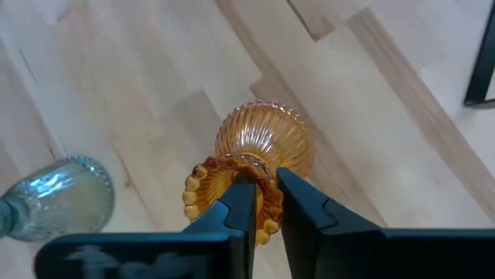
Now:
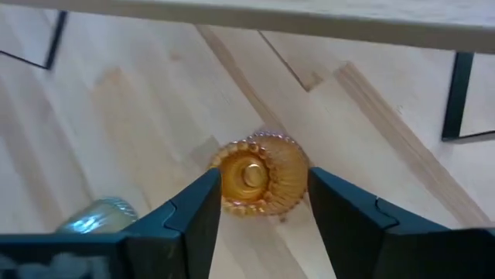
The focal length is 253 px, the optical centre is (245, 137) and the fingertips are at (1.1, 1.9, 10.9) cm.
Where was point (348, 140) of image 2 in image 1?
[358, 102]
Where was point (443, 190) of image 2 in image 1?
[459, 159]
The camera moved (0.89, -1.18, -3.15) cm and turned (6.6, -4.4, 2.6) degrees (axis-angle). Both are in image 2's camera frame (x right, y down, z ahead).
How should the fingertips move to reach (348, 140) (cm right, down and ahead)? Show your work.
Match in image 1: (358, 102)
Lens distortion: small
Without the rotation = (358, 102) rotated by (-6.6, 4.4, -2.6) degrees = (380, 125)
Parallax in x = 380 - 348 = 32 px
Pixels from centre = 380 - 245 = 135 px
Depth = (focal length · move right - pixels from centre · move ahead) / parallax = (253 · 0.89 - 135 · (-3.15)) / 32 = (225.17 - (-425.25)) / 32 = 650.42 / 32 = 20.3 cm
Right of the camera = (x - centre x) · depth / focal length = (348 - 245) · 20.3 / 253 = 8.3 cm
Down from the camera = (y - centre y) · depth / focal length = (140 - 137) · 20.3 / 253 = 0.2 cm
Offset = (right, down, depth) - fingertips = (8.3, 0.2, 20.3) - (1.1, 1.9, 10.9) = (7.2, -1.7, 9.4) cm
Between the fingers? no
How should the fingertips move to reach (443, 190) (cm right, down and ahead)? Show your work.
Match in image 1: (459, 159)
Lens distortion: small
Without the rotation = (459, 159) rotated by (-6.6, 4.4, -2.6) degrees = (500, 180)
Parallax in x = 500 - 443 = 57 px
Pixels from centre = 500 - 245 = 255 px
Depth = (focal length · move right - pixels from centre · move ahead) / parallax = (253 · 0.89 - 255 · (-3.15)) / 57 = (225.17 - (-803.25)) / 57 = 1028.42 / 57 = 18.0 cm
Right of the camera ≈ 14.3 cm
Down from the camera ≈ 3.8 cm
Offset = (right, down, depth) - fingertips = (14.3, 3.8, 18.0) - (1.1, 1.9, 10.9) = (13.2, 1.9, 7.1) cm
Between the fingers? no
